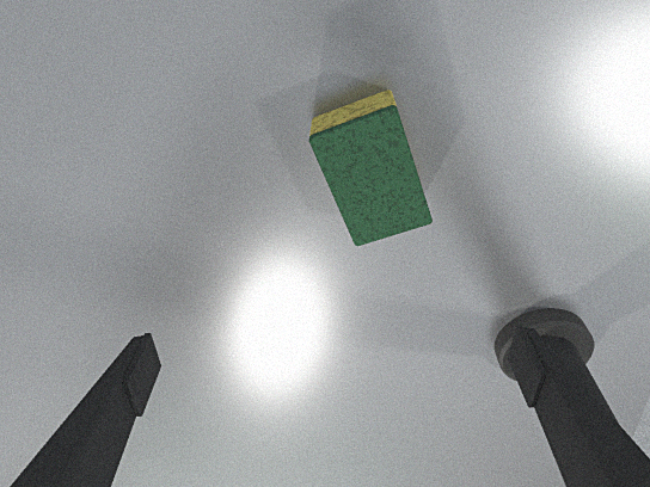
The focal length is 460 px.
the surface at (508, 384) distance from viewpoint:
0.494 meters
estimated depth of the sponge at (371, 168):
0.309 meters
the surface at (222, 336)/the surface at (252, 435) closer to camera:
the surface at (222, 336)
